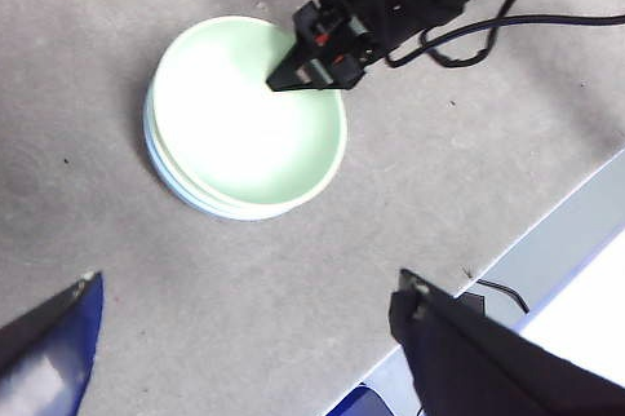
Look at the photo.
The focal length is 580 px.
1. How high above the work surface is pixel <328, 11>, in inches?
Approx. 5.2 inches.
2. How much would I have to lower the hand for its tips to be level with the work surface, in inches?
Approx. 11.5 inches.
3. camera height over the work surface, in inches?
Approx. 16.5 inches.
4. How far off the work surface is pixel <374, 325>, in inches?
Approx. 0.0 inches.
